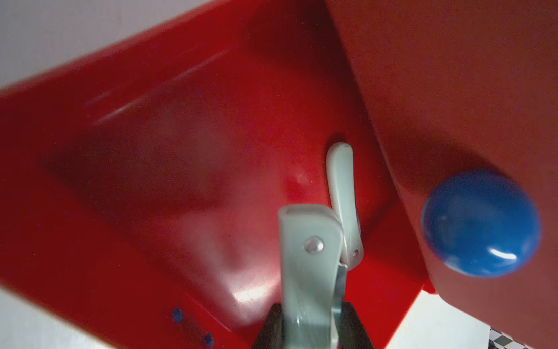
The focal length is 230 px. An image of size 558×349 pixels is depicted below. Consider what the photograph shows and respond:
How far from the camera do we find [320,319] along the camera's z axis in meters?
0.081

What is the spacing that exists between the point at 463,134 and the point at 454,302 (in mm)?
112

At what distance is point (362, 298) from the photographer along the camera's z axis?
17.1 cm

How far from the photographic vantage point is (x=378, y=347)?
0.455 ft

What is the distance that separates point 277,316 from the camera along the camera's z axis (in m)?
0.081

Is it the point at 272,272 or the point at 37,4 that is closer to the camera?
the point at 37,4

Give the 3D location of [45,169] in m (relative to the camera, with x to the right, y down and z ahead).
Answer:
(-0.101, -0.002, 0.105)

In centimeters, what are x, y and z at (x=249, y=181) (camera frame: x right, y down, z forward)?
(-1.9, 0.4, 15.3)

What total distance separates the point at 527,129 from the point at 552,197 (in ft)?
0.073

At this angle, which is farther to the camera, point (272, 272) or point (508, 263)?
point (272, 272)

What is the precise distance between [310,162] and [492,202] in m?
0.117

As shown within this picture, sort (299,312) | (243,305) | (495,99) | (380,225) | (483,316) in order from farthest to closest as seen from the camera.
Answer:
(380,225)
(243,305)
(483,316)
(299,312)
(495,99)

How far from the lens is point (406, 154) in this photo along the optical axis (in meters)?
0.090

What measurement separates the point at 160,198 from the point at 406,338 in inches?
13.02

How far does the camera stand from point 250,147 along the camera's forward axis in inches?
5.90

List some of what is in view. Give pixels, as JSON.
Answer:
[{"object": "pale mint fruit knife", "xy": [307, 260]}]

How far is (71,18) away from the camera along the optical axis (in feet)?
0.341

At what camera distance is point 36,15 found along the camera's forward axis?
3.90 inches
